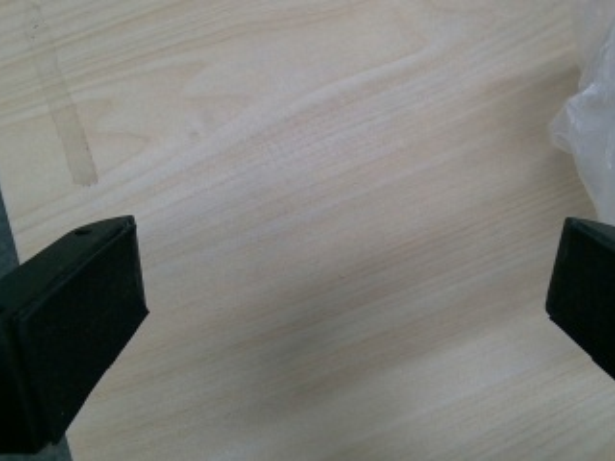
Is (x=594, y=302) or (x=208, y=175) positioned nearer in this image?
(x=594, y=302)

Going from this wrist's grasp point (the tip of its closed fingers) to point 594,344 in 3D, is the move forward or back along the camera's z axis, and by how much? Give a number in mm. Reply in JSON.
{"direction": "back", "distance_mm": 30}

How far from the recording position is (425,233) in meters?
0.15

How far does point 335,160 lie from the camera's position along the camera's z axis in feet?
0.51

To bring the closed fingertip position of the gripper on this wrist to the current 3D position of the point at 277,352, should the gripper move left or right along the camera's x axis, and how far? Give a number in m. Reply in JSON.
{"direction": "left", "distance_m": 0.023}

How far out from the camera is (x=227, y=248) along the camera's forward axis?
15.1 centimetres

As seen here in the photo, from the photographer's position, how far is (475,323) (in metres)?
0.14

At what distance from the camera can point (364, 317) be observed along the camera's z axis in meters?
0.14

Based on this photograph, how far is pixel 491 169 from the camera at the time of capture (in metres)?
0.15

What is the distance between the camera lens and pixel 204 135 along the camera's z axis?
0.16 m

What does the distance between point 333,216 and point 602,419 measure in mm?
113

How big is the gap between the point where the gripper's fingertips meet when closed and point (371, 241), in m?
0.04

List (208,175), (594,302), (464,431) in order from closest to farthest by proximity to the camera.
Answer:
(594,302) < (464,431) < (208,175)

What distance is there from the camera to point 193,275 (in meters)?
0.15

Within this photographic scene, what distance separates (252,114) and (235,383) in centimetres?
9.9

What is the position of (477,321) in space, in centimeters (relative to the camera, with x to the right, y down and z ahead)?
(5.9, 3.2, 14.3)

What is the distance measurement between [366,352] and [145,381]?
0.08 m

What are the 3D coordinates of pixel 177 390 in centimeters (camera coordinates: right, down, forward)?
(-4.4, 5.5, 14.2)

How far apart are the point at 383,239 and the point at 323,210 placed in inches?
0.94

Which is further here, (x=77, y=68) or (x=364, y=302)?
(x=77, y=68)

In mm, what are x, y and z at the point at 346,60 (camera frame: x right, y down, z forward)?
(16, -67, 163)

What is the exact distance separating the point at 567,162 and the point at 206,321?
14.5 cm

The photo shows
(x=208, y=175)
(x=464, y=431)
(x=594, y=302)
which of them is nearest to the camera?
(x=594, y=302)

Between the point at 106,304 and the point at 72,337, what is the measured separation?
0.01 metres

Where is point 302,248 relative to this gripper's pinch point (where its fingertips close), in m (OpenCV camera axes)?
(-0.014, 0.000, 0.038)

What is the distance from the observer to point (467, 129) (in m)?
0.16

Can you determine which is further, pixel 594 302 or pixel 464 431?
pixel 464 431
